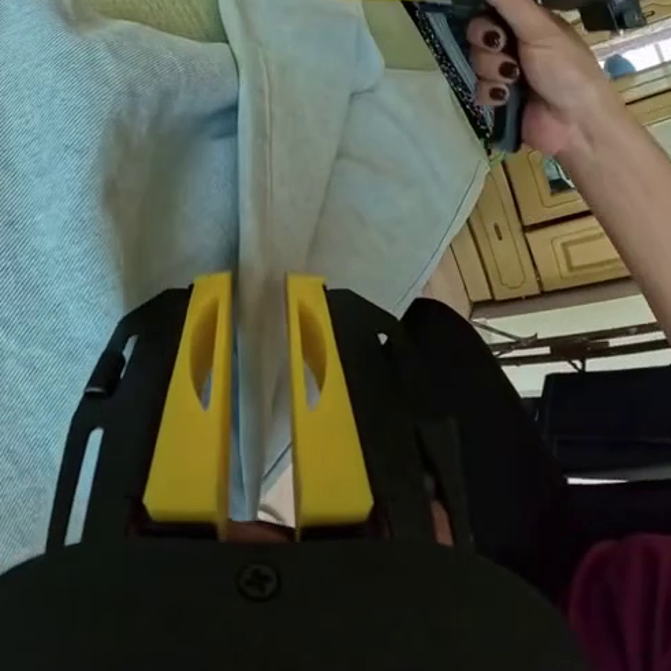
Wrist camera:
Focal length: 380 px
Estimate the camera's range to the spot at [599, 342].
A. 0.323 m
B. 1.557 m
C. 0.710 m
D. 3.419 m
B.
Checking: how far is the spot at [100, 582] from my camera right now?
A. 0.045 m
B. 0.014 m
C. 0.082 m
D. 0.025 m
A.
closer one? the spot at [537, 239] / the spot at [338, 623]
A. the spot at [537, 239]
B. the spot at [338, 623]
B.
